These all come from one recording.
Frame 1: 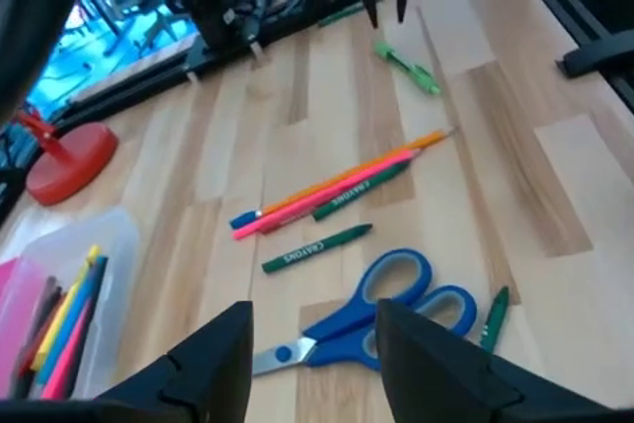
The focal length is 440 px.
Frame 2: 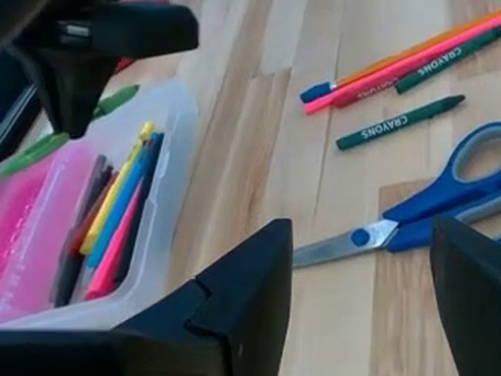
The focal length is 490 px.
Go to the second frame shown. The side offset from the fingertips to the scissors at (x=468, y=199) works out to 6.9 centimetres to the right.
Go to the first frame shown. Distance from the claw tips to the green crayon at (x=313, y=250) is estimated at 21.7 centimetres.
